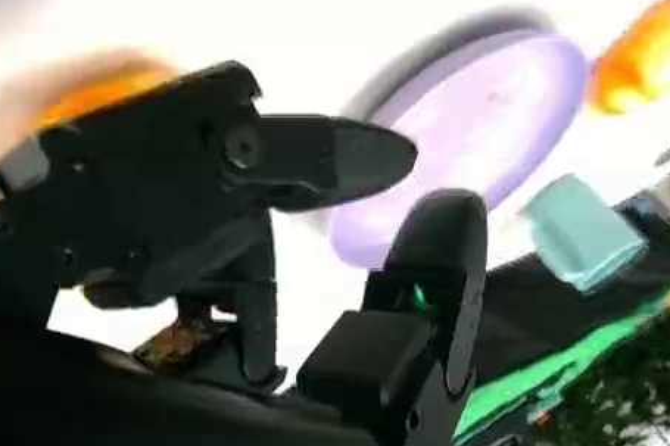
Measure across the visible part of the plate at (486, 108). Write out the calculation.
Real size: about 18.1 cm
Edge pixels: (333, 251), (566, 39)
Apparent size = sqrt((566 - 333)^2 + (251 - 39)^2) = 315 px
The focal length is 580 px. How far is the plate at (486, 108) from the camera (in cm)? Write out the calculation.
Depth = focal length * real size / apparent size = 580 * 18.1 / 315 = 33.3 cm
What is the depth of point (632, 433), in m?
4.17
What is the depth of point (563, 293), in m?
1.07
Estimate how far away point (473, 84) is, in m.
0.33
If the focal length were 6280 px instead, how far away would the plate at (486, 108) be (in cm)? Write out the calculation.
Depth = focal length * real size / apparent size = 6280 * 18.1 / 315 = 360.9 cm
